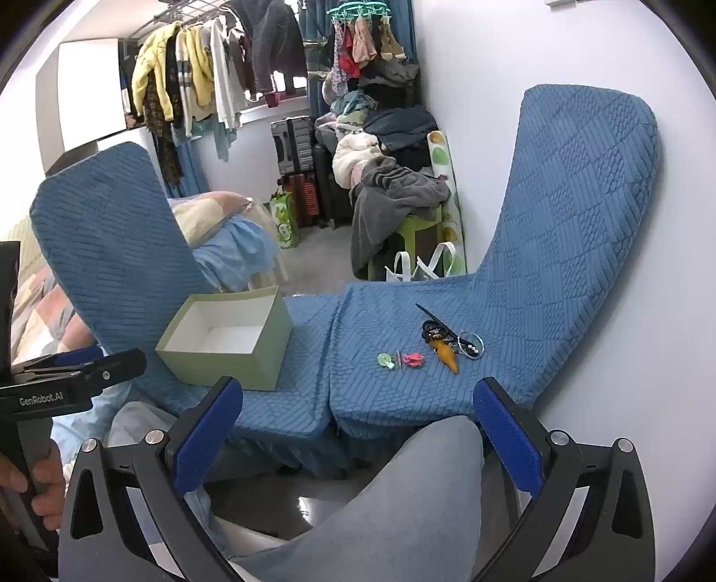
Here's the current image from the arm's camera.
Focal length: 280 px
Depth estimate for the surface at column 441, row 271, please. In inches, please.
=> ~43.2 in
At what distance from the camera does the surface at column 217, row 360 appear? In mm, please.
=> ~417 mm
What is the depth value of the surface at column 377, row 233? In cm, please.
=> ~100.1 cm
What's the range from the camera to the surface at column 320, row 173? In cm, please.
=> ~168.0 cm
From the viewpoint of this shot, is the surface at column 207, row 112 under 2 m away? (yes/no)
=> yes
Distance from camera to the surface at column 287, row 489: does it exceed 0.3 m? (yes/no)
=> yes
